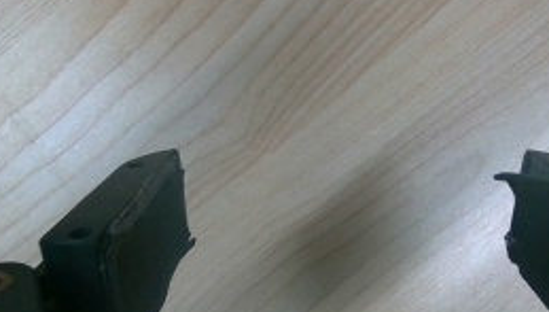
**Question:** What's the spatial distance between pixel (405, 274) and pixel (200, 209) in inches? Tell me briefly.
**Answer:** From pixel (405, 274) to pixel (200, 209) it is 2.9 inches.

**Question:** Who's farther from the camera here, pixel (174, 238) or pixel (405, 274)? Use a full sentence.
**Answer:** Between pixel (174, 238) and pixel (405, 274), the object deeper in the scene is pixel (405, 274).

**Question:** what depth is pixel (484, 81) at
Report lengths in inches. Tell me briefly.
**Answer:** The camera is separated from pixel (484, 81) by 6.0 inches.

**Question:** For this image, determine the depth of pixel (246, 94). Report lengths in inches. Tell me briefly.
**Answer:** In camera coordinates, pixel (246, 94) has a depth of 6.3 inches.

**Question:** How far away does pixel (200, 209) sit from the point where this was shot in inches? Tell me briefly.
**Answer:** The camera's distance to pixel (200, 209) comes out to 6.2 inches.

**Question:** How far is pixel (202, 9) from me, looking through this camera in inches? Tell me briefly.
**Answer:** The camera is separated from pixel (202, 9) by 6.5 inches.

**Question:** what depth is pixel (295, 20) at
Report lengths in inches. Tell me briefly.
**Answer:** The distance from the camera to pixel (295, 20) is 6.4 inches.

